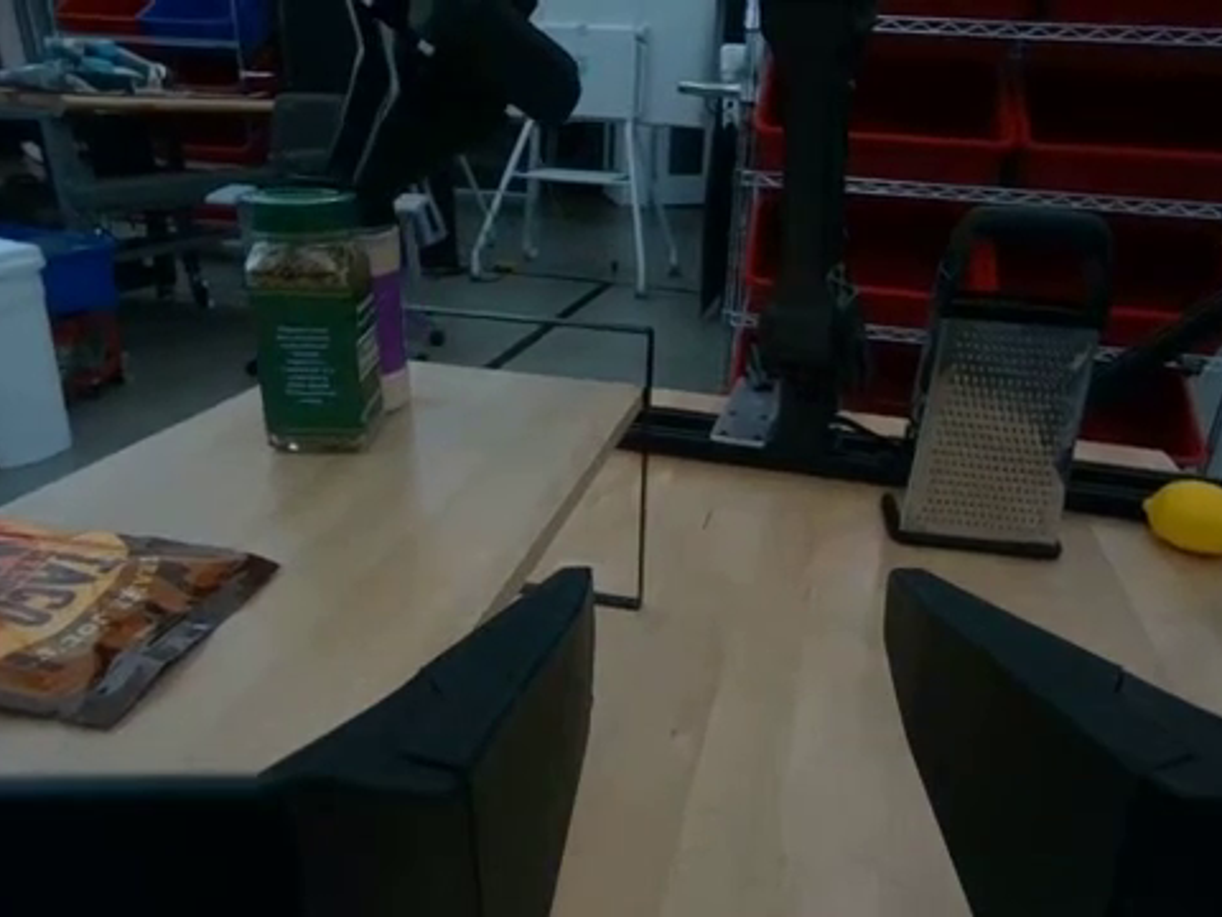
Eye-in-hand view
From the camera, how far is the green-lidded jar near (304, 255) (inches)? Estimated at 13.5 in.
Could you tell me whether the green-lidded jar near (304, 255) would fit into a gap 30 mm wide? Nope
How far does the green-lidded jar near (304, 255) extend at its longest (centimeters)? Best guess, 11.1 cm.
